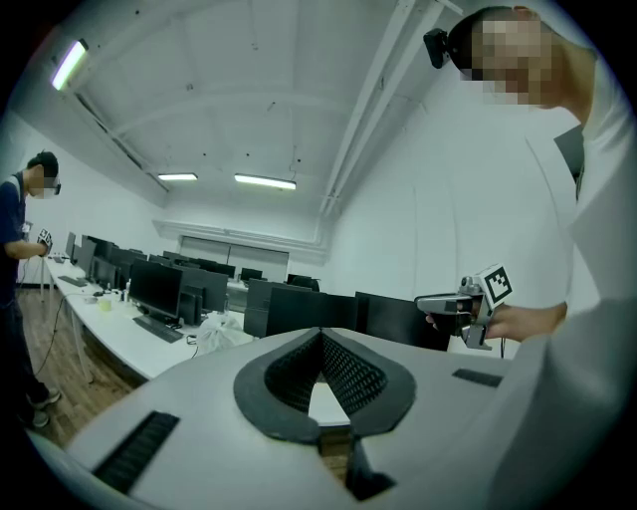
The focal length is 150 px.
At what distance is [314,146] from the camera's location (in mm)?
2339

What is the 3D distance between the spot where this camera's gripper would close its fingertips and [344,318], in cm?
85.4

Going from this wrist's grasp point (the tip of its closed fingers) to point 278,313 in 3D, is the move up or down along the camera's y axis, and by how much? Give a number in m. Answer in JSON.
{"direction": "down", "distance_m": 0.293}

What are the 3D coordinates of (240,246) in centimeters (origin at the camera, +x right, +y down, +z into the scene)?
(-230.8, -23.8, 407.7)

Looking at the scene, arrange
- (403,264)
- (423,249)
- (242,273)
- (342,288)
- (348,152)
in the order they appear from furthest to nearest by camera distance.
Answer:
(242,273), (342,288), (348,152), (403,264), (423,249)

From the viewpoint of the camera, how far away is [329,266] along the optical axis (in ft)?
11.662

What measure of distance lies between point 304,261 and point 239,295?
191.6 centimetres

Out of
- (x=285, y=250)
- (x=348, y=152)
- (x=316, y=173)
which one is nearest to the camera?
(x=348, y=152)

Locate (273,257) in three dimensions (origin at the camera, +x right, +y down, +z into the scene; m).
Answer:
(-1.306, 0.079, 4.118)

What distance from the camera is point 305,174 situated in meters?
3.000

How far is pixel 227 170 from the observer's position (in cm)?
302.9

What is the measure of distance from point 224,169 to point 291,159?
5.771ft

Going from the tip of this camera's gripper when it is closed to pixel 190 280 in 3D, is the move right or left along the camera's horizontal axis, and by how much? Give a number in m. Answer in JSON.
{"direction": "left", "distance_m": 1.104}

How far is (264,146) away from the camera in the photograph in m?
2.387

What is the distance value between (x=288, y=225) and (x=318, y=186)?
1.215 m

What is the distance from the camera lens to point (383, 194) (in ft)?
4.834

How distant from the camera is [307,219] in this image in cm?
382.4

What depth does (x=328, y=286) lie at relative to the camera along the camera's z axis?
3342mm

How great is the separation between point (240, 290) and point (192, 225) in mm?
2220

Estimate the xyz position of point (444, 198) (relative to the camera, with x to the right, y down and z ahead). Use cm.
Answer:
(71.1, -32.0, 68.3)

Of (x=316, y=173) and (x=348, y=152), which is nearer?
(x=348, y=152)

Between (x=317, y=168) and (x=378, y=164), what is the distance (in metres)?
1.570

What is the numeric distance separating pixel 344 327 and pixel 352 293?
1070 millimetres

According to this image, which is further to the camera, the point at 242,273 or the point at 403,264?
the point at 242,273

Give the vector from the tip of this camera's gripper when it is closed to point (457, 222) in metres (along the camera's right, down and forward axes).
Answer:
(0.683, -0.215, 0.481)

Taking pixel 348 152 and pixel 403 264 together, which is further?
pixel 348 152

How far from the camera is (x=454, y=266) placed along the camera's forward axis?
58.9 centimetres
